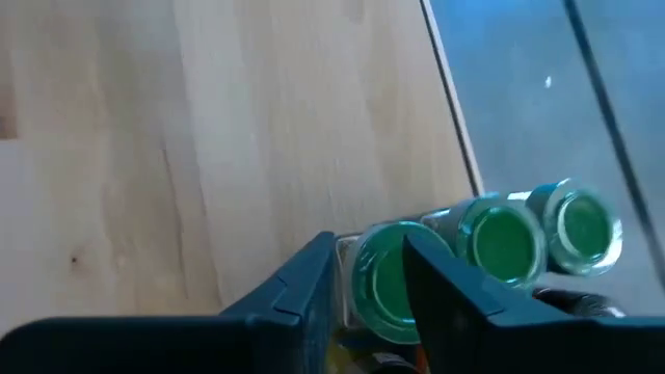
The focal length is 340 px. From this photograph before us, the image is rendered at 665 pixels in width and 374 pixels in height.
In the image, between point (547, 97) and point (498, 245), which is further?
point (547, 97)

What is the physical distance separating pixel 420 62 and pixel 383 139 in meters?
0.077

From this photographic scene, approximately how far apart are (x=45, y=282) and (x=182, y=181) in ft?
0.349

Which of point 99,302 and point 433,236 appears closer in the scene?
point 433,236

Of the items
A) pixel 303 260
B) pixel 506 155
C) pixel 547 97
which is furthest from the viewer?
pixel 547 97

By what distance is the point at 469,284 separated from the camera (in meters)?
0.069

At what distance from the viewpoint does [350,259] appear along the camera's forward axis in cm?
12.7

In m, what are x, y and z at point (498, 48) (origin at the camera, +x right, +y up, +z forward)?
(0.677, 0.592, 1.413)

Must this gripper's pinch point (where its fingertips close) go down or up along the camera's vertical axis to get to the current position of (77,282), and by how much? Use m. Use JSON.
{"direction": "down", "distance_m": 0.045}

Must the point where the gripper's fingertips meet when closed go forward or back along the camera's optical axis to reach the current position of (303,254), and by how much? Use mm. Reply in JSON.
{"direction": "back", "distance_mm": 22}

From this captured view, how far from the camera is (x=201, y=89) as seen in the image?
0.736 feet

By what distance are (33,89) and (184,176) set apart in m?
0.120

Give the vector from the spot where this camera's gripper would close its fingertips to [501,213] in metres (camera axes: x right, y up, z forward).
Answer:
(0.057, 0.008, 0.029)

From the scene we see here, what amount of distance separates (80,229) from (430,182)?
0.826 feet

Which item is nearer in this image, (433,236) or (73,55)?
(433,236)

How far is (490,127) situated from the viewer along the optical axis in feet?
4.346

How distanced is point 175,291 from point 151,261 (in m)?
0.027

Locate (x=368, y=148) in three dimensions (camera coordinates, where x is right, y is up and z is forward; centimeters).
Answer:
(2.2, 2.9, 24.6)

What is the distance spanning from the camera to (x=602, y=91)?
1.530 metres

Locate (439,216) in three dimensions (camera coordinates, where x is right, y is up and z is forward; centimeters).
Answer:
(4.4, -1.3, 14.6)

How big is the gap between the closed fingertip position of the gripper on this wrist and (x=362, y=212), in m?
0.127

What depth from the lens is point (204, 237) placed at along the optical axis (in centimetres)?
24.8

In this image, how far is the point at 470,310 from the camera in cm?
6.2

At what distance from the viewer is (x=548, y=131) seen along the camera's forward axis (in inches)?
55.03

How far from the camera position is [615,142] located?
1.489 meters

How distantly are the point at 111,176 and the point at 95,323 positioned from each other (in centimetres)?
25.0

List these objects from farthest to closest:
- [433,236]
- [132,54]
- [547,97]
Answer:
[547,97] > [132,54] > [433,236]
